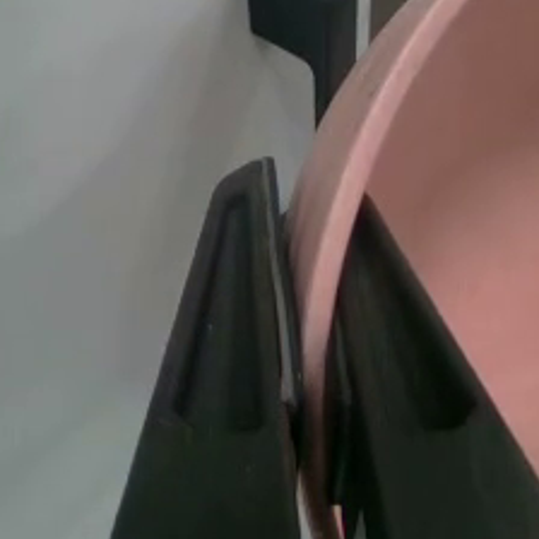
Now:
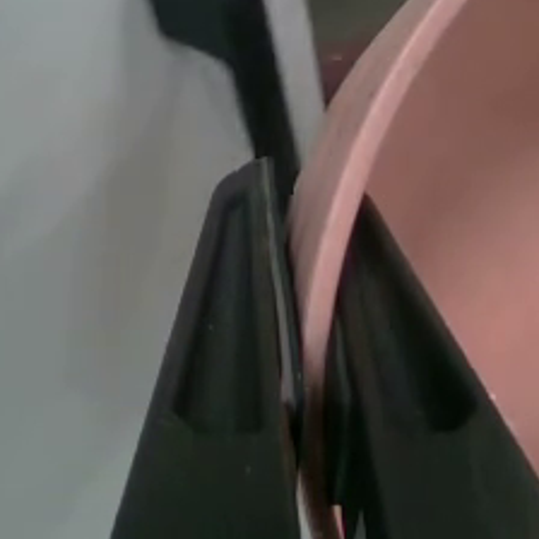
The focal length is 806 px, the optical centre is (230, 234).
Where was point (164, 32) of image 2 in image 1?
[255, 33]
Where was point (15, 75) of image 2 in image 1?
[127, 52]
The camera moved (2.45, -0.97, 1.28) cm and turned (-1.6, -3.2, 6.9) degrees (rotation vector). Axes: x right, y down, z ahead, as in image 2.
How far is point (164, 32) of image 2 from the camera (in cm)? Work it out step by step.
In image 1: (255, 33)
Lens distortion: small
Corrected for the turn = (255, 33) rotated by (1.6, 3.2, -6.9) degrees = (274, 4)
Shift in x = 274 - 164 = 110 px
Pixels from centre = 274 - 230 = 44 px
Depth = (focal length * move right - pixels from centre * move ahead) / shift = (806 * 2.45 - 44 * 1.28) / 110 = (1974.7 - 56.32) / 110 = 1918.38 / 110 = 17.4 cm
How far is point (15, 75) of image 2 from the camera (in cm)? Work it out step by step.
In image 1: (127, 52)
Lens distortion: small
Corrected for the turn = (127, 52) rotated by (1.6, 3.2, -6.9) degrees = (149, 41)
Shift in x = 149 - 15 = 134 px
Pixels from centre = 149 - 230 = -81 px
Depth = (focal length * move right - pixels from centre * move ahead) / shift = (806 * 2.45 - (-81) * 1.28) / 134 = (1974.7 - (-103.68)) / 134 = 2078.38 / 134 = 15.5 cm
